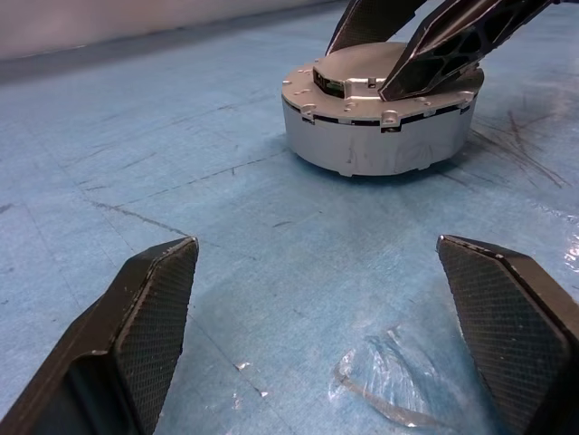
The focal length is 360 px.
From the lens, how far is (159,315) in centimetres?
7.7

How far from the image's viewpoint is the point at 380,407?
0.086 meters

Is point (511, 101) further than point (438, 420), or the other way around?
point (511, 101)

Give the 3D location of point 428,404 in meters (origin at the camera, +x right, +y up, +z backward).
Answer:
(0.033, -0.044, -0.085)

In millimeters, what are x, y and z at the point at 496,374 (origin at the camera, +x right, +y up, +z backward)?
(45, -33, -77)

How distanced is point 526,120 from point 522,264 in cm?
17.7

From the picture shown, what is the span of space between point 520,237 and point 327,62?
114 millimetres

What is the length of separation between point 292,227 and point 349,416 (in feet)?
0.245

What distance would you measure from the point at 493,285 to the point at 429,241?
0.180 ft

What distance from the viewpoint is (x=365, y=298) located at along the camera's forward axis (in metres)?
0.112

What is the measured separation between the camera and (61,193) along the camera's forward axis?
0.179m

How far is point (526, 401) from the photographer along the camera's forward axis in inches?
2.62

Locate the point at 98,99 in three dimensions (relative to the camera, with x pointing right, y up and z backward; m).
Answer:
(-0.168, 0.107, -0.309)

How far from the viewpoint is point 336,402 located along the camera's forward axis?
0.088 m

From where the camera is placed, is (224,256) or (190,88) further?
(190,88)

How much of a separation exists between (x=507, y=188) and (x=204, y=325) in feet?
0.453

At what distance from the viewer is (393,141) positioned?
14.6 cm

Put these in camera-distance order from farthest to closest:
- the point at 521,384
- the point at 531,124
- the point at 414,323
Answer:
1. the point at 531,124
2. the point at 414,323
3. the point at 521,384

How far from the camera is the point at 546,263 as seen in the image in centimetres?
11.8

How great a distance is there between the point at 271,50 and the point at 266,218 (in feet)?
1.098

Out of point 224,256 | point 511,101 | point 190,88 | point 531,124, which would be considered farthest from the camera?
point 190,88

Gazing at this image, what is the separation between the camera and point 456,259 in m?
0.095
